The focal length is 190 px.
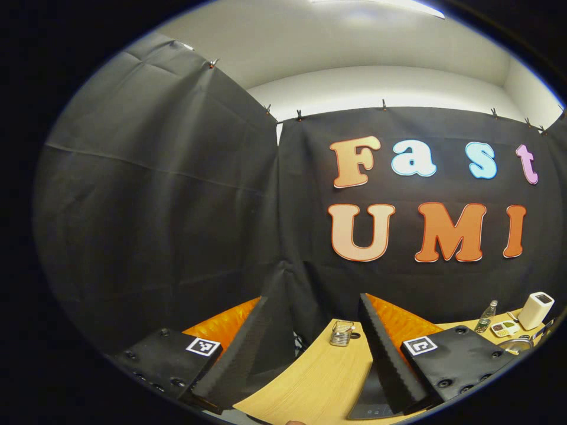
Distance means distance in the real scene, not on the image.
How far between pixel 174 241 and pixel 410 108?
1.43 m

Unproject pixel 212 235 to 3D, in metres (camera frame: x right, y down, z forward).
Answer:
(-0.288, 0.105, 0.725)

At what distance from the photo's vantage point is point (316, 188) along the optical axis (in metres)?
1.08

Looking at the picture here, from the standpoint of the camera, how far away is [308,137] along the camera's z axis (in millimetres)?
1172

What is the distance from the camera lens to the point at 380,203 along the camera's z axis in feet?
2.73

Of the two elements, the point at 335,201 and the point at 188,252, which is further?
the point at 335,201

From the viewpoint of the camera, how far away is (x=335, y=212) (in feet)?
3.23

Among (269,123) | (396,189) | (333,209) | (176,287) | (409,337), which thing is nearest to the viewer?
(409,337)

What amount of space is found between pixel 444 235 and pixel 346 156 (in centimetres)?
71.0

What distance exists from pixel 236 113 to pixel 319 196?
0.71m

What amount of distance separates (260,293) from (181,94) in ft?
3.71

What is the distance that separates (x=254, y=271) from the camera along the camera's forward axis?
0.91 metres

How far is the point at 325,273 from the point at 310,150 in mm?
855

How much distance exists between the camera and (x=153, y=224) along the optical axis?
507mm

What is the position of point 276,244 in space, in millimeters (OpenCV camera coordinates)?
(-47, 218, 1117)

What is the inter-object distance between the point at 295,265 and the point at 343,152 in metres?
0.82

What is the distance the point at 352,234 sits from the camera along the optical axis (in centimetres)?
90.6

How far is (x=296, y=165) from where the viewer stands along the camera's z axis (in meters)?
1.19

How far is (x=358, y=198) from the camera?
916mm

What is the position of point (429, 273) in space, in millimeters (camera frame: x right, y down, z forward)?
(636, 312, 616)

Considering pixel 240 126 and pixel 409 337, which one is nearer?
pixel 409 337

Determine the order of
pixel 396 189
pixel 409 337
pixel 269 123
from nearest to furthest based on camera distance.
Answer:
pixel 409 337, pixel 396 189, pixel 269 123

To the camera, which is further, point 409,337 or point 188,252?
point 188,252
